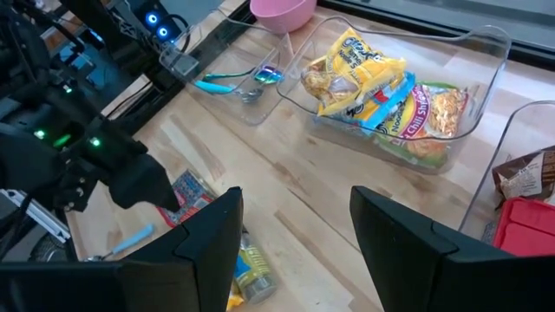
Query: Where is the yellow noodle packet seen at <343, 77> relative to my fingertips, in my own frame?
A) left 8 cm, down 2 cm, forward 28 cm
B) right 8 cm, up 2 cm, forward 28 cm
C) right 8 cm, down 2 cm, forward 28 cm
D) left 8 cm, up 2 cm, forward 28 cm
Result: B
